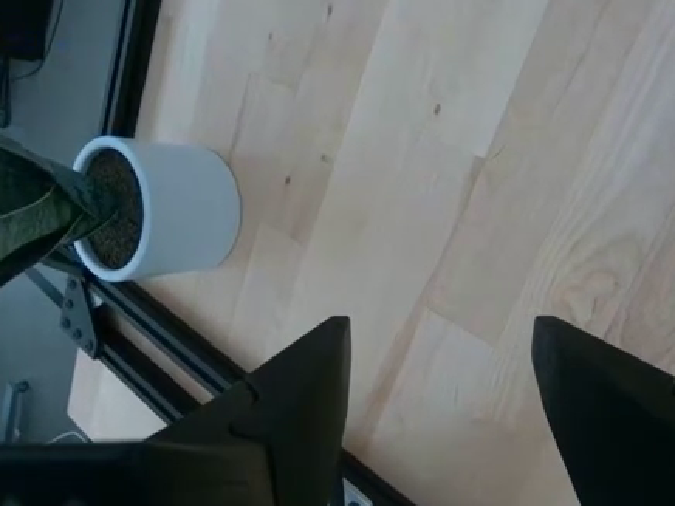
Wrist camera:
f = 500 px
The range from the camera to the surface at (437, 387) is 29.4cm.
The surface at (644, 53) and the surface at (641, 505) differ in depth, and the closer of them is the surface at (641, 505).
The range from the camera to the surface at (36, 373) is 264.6cm.
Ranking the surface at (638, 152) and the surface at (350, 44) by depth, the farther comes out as the surface at (350, 44).
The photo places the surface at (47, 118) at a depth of 233.8cm.
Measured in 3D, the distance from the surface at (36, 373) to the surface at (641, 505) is 304.4cm.
